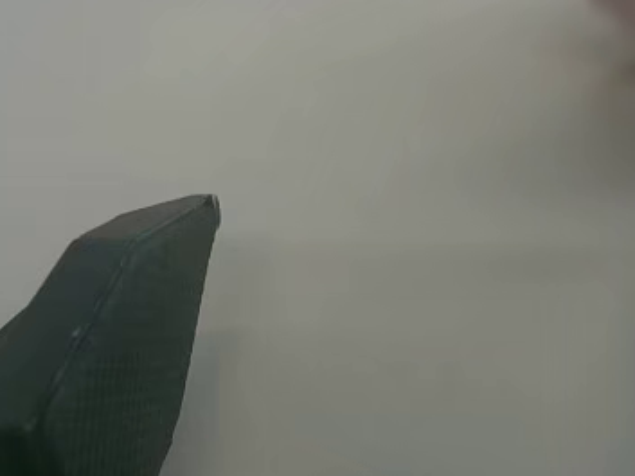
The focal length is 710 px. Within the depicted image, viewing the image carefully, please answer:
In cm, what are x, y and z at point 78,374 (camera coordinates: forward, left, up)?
(6.5, 2.0, -1.2)

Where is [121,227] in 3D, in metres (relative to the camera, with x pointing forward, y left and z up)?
(0.083, 0.022, 0.001)

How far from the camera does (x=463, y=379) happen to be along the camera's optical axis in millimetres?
95

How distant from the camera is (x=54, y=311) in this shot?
6.9cm

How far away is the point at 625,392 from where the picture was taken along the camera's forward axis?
0.296 ft

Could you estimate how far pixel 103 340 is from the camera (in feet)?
0.227

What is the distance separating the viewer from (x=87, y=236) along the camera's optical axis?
79 millimetres

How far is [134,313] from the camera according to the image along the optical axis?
0.246 ft

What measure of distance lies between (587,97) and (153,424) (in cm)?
9.1

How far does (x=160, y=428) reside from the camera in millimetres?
82

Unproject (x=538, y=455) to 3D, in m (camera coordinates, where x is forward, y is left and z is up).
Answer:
(0.087, -0.027, -0.027)

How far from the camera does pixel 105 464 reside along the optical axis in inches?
2.74

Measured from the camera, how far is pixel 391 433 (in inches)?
3.61

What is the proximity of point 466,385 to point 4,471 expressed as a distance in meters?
0.055
